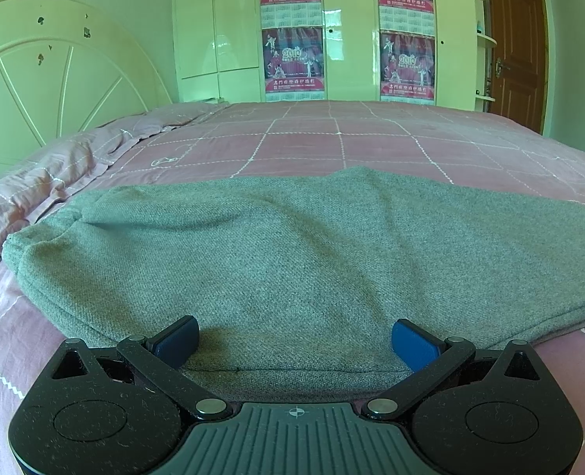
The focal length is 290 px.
Work out how far the pink bedspread at (336,137) is from the camera's viewpoint. Reply in plain English. Answer: Close to 56.5 centimetres.
distance from camera to the surface at (202,370)? Reply in plain English. Answer: 12.8 centimetres, roughly.
Calculate the distance from the grey pants at (297,255) to the surface at (527,199). Reply in plain English. Answer: Best guess: 31.5 centimetres.
how far away is the grey pants at (297,255) from the camera in this shot
Reply in plain English. Answer: About 20.7 centimetres from the camera.
I want to know how far the surface at (527,199) is from the camera. Reply in plain English. Answer: 28.8 centimetres or so.
Distance of the surface at (61,275) from the lens? Reply in plain English. Answer: 16.5 centimetres or so.
So which is further, the surface at (285,434) or the surface at (180,145)? Reply in plain English. Answer: The surface at (180,145) is farther.
Give me the depth of the surface at (246,70). Reply in plain English. Answer: Depth: 168.6 centimetres.
